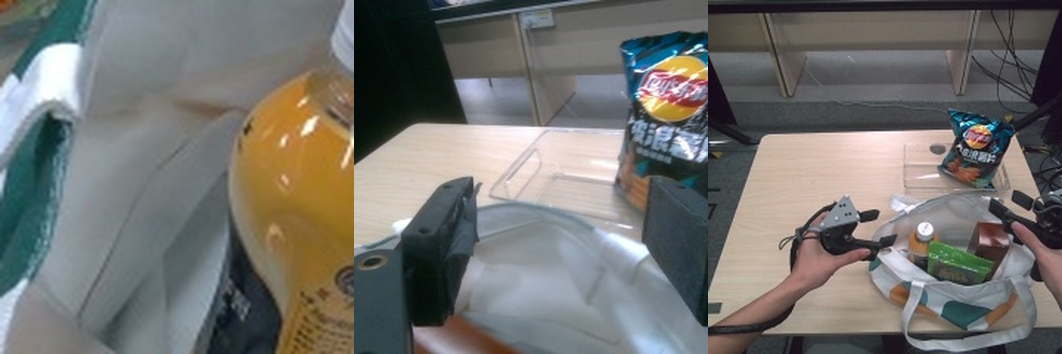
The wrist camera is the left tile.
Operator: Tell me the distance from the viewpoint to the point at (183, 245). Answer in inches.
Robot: Estimated at 11.7 inches.
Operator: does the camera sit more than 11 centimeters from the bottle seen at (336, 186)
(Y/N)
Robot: Y
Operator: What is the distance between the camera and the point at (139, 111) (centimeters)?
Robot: Around 31.9 centimeters.
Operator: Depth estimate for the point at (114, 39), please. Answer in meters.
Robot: I'd say 0.277 meters.
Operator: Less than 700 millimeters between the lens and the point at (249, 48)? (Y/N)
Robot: Y
